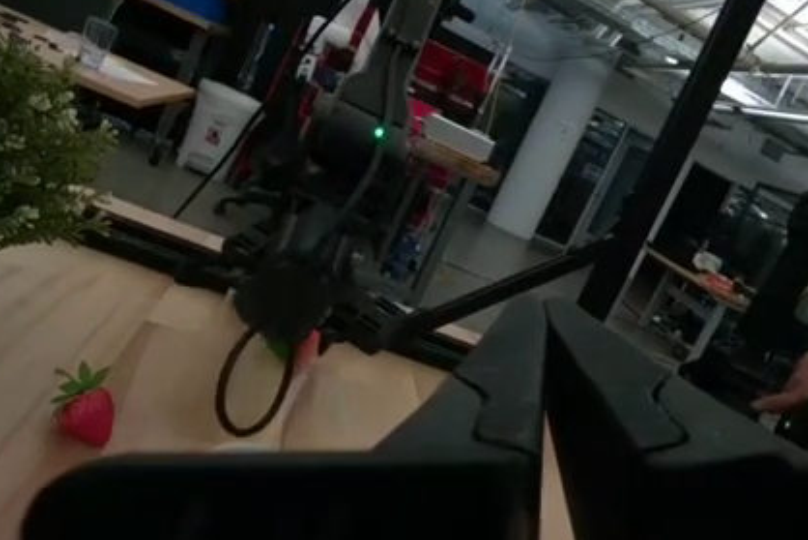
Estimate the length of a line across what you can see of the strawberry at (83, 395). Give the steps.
Actual size ~ 4.9 cm
Edge pixels: (83, 362), (83, 440)
Size in pixels = 440 - 362 = 78 px
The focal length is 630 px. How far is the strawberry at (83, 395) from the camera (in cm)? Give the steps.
Depth = focal length * actual size / size in pixels = 630 * 4.9 / 78 = 39.6 cm
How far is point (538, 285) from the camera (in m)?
0.782
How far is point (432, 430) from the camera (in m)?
0.062
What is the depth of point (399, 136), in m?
0.492
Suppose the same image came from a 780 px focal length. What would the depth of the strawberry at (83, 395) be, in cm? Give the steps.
Depth = focal length * actual size / size in pixels = 780 * 4.9 / 78 = 49.0 cm
